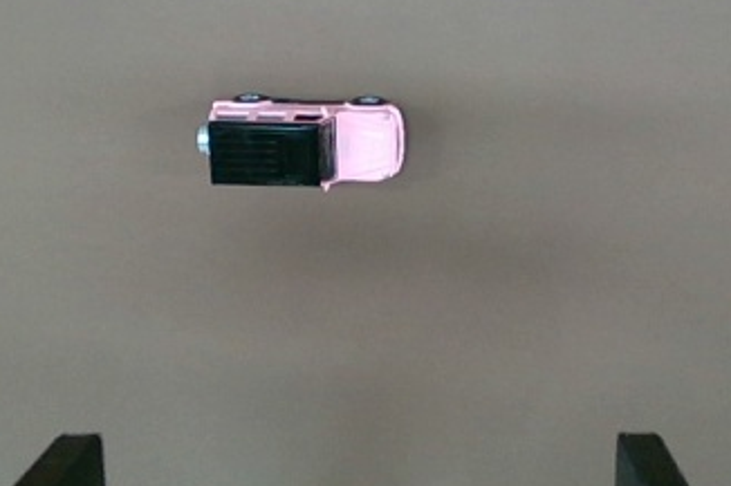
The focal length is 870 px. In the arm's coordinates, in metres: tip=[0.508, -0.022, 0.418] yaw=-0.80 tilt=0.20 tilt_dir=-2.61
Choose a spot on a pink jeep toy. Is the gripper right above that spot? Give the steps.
Pink jeep toy: at (258, 137)
Spot straight below the gripper: (431, 35)
Gap right in the picture ≈ -0.107 m
Gap up in the picture ≈ -0.054 m
Picture right, in the arm's axes = (cos(yaw), sin(yaw)) = (cos(-0.80), sin(-0.80)) = (0.697, -0.717)
Picture up, in the arm's axes = (-sin(yaw), cos(yaw)) = (0.717, 0.697)
Move = gap right · picture right + gap up · picture up = -0.107 · (0.697, -0.717) + (-0.054) · (0.717, 0.697) = (-0.113, 0.039) m
Target = tip + move = (0.508, -0.022) + (-0.113, 0.039) = (0.395, 0.017) m
Length of the move = √((-0.113)² + 0.039²) = 0.120 m
Lined up (within 0.02 m)? 0.120 ≥ 0.02, so no
